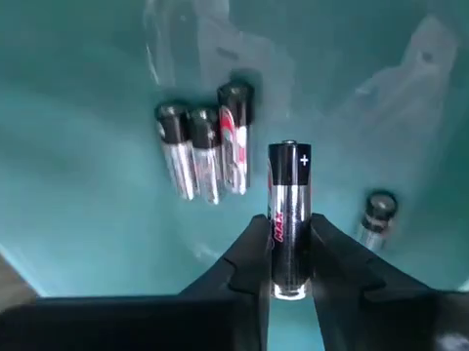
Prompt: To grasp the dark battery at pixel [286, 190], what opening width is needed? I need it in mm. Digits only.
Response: 12

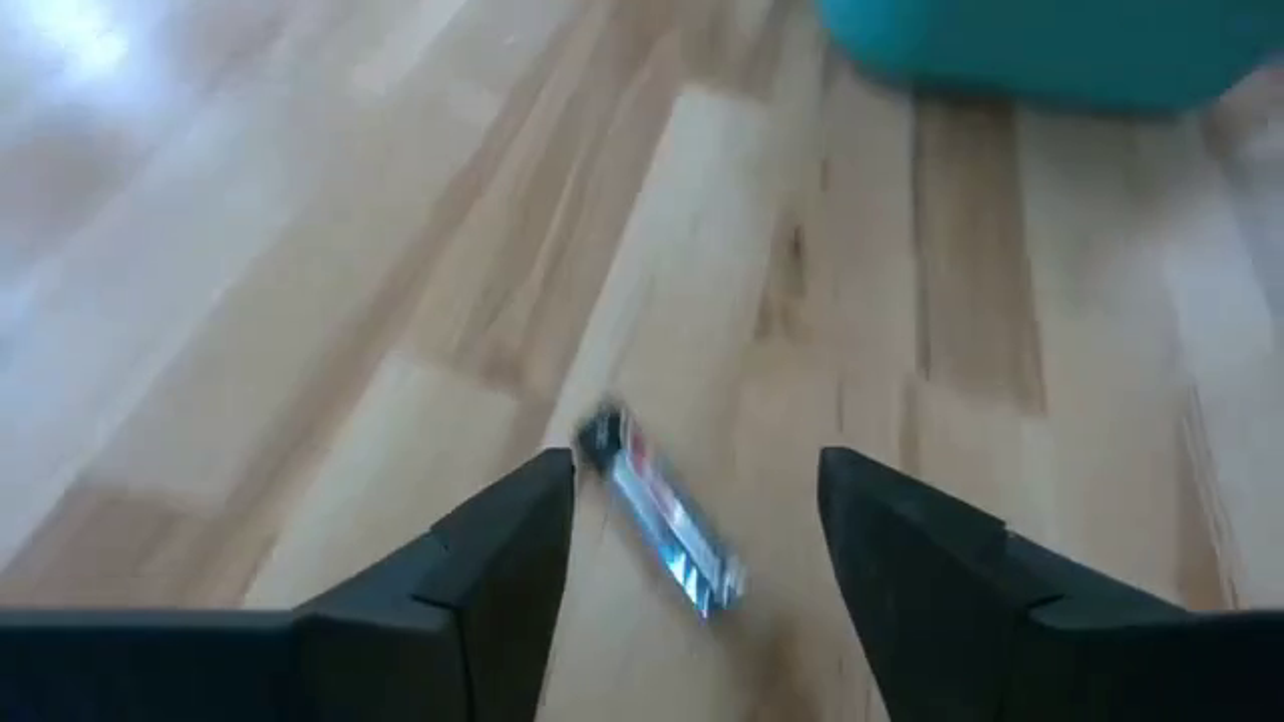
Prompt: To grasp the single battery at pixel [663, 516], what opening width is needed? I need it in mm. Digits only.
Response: 14

